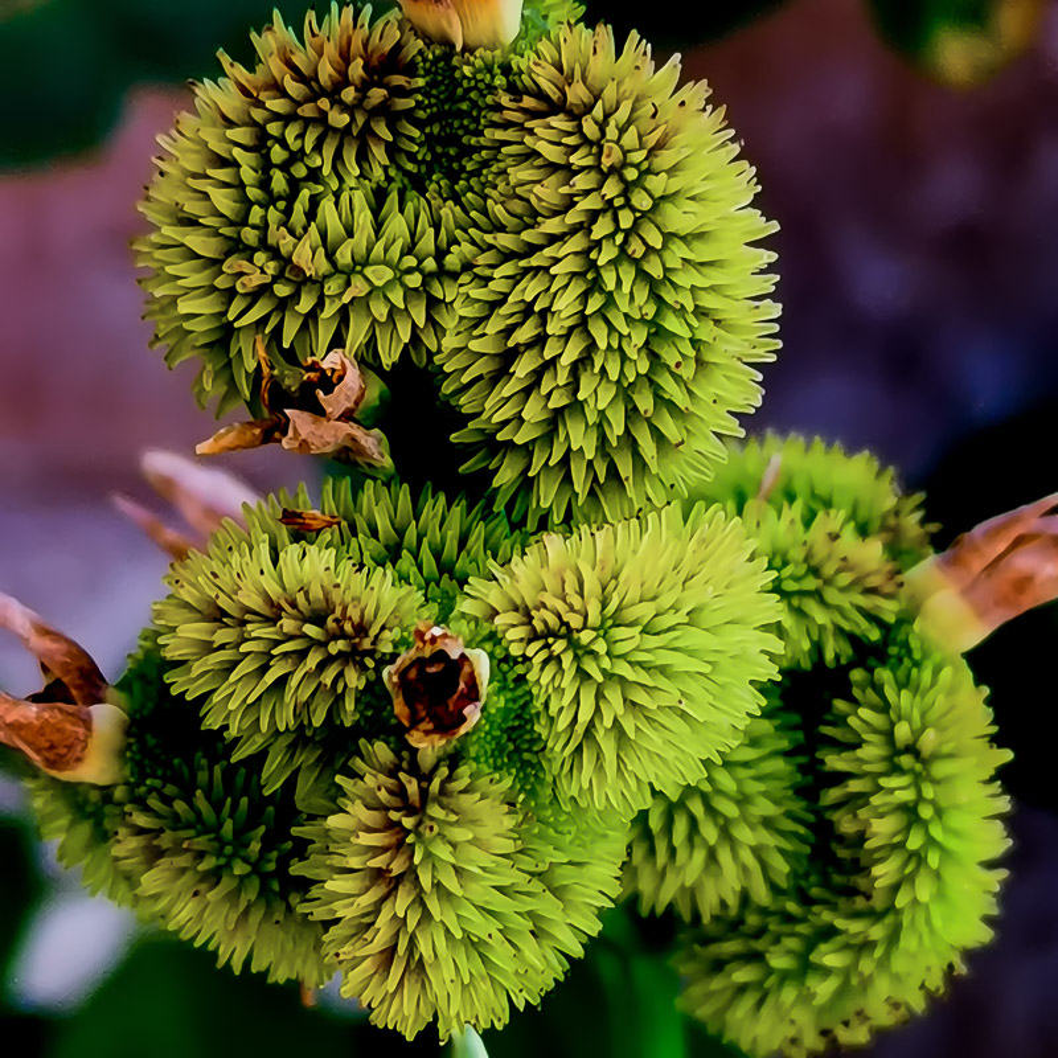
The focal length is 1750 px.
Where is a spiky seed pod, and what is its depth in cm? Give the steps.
Location: (609, 283)
Opposite edges: (593, 517), (609, 29)
Size in pixels = √((609 − 593)² + (517 − 29)²) = 488 px
True size ≈ 2.7 cm
Depth = focal length × true size ÷ size in pixels = 1750 × 2.7 ÷ 488 = 9.7 cm
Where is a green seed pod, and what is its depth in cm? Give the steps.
Location: (448, 894)
Opposite edges: (314, 825), (573, 955)
Size in pixels = √((573 − 314)² + (955 − 825)²) = 290 px
True size ≈ 1.5 cm
Depth = focal length × true size ÷ size in pixels = 1750 × 1.5 ÷ 290 = 9.1 cm
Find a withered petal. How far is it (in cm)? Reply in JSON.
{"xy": [332, 438], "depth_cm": 9.8}
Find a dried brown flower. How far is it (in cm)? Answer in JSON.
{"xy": [437, 687], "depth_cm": 9.1}
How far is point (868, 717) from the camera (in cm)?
10.6
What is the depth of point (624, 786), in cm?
9.5
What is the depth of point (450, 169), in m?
0.101
